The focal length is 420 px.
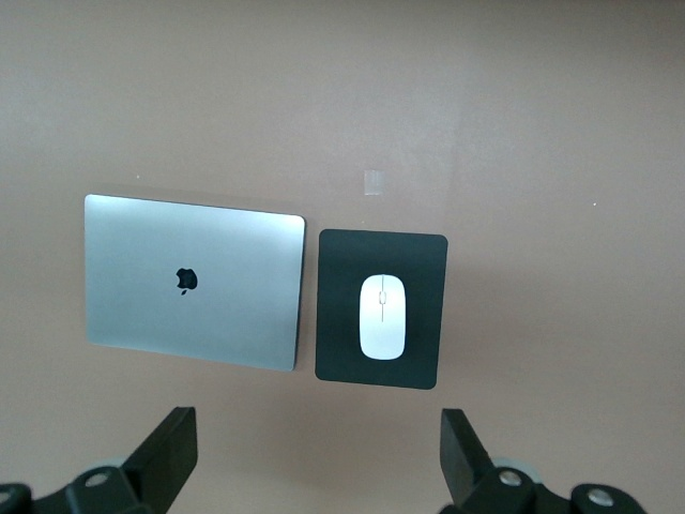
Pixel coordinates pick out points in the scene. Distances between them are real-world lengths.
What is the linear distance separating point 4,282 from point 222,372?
0.347m

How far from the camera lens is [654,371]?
0.519 meters

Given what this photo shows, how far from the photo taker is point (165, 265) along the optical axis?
1.817 feet

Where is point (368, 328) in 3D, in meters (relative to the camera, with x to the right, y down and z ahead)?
(0.029, 0.086, 0.536)

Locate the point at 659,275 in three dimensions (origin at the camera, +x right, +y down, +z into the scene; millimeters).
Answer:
(382, 17, 499)

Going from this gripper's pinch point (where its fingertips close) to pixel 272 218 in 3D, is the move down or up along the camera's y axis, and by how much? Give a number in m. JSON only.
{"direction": "up", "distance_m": 0.117}

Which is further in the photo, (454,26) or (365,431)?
(365,431)

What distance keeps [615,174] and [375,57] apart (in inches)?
12.47

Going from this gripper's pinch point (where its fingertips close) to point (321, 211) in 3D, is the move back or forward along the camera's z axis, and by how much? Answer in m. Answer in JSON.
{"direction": "forward", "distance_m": 0.367}

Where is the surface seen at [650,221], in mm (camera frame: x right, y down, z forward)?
(363, -48, 490)

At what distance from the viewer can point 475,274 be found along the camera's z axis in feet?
1.718

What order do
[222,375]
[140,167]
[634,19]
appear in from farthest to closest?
[222,375] → [140,167] → [634,19]

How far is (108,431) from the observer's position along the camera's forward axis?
0.623m

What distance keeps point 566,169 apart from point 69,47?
2.113 feet

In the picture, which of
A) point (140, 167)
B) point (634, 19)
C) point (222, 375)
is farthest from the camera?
point (222, 375)

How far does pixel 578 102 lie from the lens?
0.476 meters

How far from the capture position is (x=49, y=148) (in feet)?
1.829

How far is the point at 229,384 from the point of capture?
58.7cm

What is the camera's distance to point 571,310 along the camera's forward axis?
20.41 inches

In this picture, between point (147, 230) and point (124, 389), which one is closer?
point (147, 230)

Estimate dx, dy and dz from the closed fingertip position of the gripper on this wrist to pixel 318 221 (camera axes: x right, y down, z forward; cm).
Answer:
(-2.5, -11.4, 37.0)

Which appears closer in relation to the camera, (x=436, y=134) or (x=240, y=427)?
(x=436, y=134)

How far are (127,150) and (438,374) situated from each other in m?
0.508

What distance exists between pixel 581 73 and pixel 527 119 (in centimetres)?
7.6

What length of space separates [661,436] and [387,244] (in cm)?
43.3

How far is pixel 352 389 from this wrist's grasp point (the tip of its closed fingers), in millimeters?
420

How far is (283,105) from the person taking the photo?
0.514m
